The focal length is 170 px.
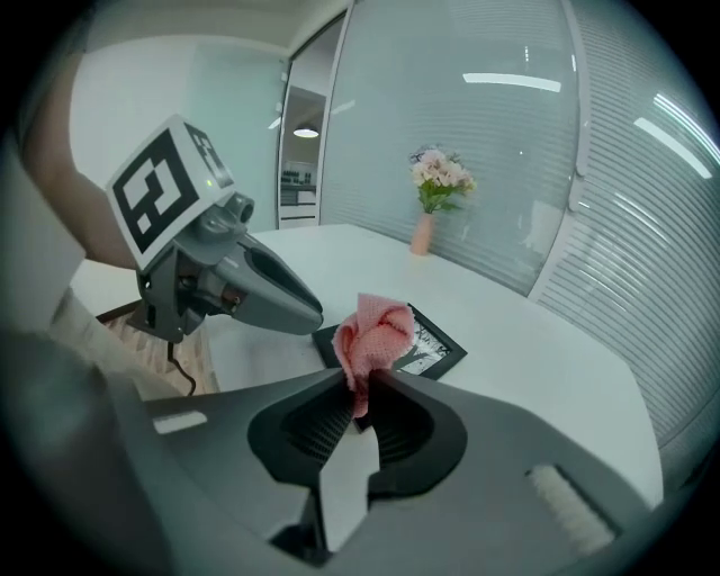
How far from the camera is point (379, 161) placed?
611 millimetres

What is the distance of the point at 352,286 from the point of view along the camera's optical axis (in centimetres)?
30.5

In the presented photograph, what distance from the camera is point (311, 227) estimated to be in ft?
2.138

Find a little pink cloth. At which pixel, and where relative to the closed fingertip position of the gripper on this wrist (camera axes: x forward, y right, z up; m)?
(377,333), offset (-0.002, 0.017, 0.022)

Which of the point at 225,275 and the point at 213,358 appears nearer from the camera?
the point at 225,275

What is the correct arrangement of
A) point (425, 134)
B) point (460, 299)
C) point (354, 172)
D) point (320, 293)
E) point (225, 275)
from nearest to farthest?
1. point (225, 275)
2. point (320, 293)
3. point (460, 299)
4. point (425, 134)
5. point (354, 172)

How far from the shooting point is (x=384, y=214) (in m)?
0.676

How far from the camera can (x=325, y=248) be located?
0.463m

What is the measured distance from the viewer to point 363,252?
46.7 cm

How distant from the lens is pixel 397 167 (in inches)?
22.33

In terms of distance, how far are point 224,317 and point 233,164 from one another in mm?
1784

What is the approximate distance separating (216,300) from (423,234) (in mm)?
508

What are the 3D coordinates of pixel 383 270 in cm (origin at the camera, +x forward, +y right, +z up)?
(37.9, 4.9, 3.0)

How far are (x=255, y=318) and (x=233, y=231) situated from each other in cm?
7.2

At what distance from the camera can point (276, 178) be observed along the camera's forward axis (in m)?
1.449

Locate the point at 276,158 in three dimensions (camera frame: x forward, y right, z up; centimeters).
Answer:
(134.8, -84.3, 125.1)

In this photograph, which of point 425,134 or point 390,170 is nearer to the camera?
point 425,134

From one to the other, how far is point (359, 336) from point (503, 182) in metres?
0.562
